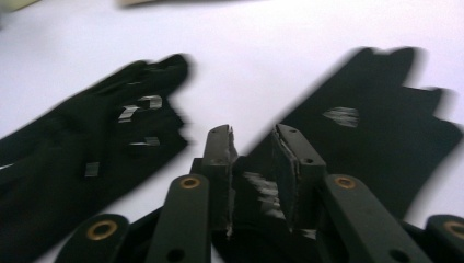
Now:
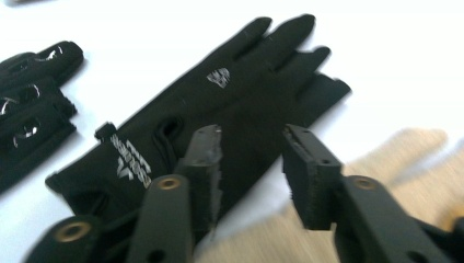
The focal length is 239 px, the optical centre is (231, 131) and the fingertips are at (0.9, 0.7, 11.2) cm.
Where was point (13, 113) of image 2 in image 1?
[138, 121]
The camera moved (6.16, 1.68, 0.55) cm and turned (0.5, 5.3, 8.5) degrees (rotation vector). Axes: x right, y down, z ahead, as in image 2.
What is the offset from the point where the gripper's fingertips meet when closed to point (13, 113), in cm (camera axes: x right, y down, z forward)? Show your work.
Match in image 1: (138, 121)
Lens distortion: small
Corrected for the turn = (138, 121) rotated by (-0.5, -5.3, -8.5) degrees = (111, 139)
Disparity in x = 111 − 13 = 98 px
Pixels from centre = 111 − 231 = -120 px
Depth = (focal length × move right − pixels from centre × move ahead) / disparity = (239 × 6.16 − (-120) × 0.55) / 98 = (1472.24 − (-66)) / 98 = 1538.24 / 98 = 15.7 cm
Right of the camera ≈ -14.5 cm
Down from the camera ≈ -1.2 cm
Offset = (right, down, depth) − fingertips = (-14.5, -1.2, 15.7) − (0.9, 0.7, 11.2) = (-15.4, -1.9, 4.5) cm
If I closed now, would that point be between the fingertips? no
